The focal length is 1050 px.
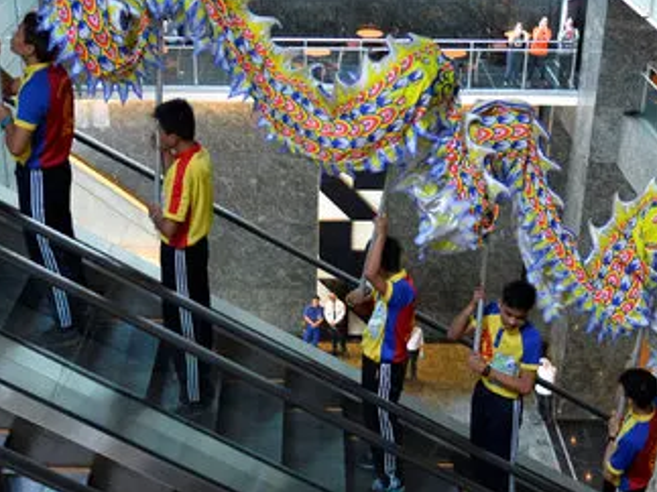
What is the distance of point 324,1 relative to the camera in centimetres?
1329

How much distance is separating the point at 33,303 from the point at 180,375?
69 centimetres

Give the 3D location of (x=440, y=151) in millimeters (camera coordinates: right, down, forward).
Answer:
(498, -421, 4662)

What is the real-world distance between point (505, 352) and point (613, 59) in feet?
24.8

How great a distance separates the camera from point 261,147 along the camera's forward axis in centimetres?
1291

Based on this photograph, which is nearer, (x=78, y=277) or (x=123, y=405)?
(x=123, y=405)

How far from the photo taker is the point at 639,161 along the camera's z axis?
11046 mm

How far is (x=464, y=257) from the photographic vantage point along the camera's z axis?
13554mm

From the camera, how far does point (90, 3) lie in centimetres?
443

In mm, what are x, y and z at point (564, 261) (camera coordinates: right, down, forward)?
(1078, 71, 4755)

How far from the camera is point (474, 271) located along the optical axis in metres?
13.6

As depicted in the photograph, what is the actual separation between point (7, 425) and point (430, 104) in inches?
84.5

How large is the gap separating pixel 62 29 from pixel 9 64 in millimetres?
6518

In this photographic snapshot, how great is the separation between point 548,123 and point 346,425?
10032 millimetres

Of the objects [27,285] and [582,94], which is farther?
[582,94]

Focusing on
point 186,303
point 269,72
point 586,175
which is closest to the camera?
point 186,303

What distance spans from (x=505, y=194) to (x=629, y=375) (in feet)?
3.16

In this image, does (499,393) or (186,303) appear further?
(499,393)

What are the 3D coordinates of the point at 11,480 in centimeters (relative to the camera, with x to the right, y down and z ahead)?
(-104, 77, 365)

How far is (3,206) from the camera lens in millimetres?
4112

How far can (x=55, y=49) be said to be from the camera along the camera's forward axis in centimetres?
449

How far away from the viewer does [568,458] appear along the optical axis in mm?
11818

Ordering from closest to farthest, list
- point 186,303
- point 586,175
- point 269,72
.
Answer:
1. point 186,303
2. point 269,72
3. point 586,175
